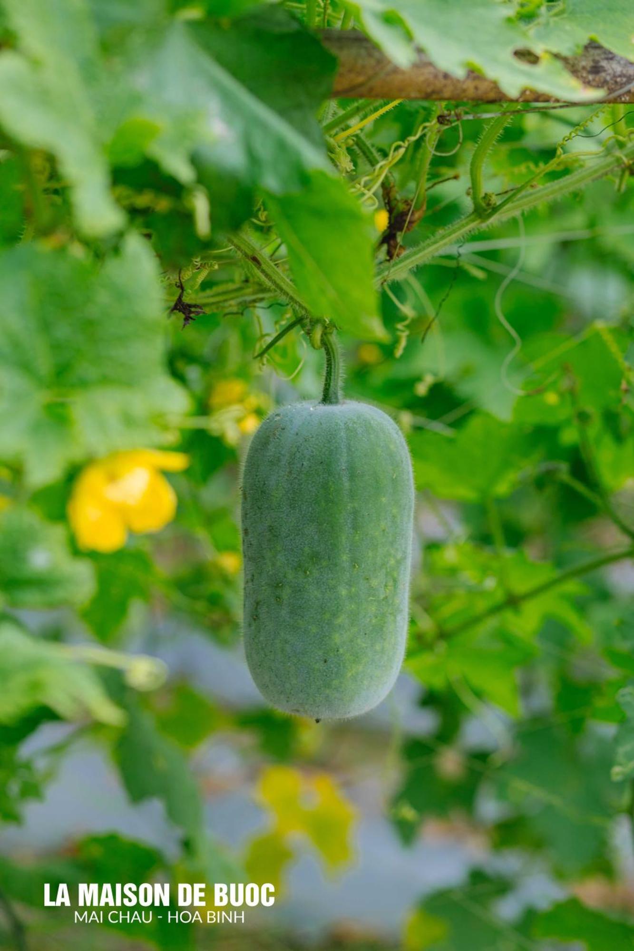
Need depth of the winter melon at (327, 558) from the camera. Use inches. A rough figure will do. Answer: 35 inches
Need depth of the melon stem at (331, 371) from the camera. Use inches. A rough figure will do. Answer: 37 inches
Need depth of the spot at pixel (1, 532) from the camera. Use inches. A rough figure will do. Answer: 28 inches
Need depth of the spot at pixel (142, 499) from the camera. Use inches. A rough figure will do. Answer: 53 inches
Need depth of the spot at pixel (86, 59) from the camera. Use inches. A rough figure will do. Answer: 27 inches
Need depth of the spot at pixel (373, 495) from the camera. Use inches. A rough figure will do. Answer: 35 inches
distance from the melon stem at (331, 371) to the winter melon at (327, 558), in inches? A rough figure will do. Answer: 5 inches
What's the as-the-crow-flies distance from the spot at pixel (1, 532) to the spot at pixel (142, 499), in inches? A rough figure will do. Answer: 24 inches
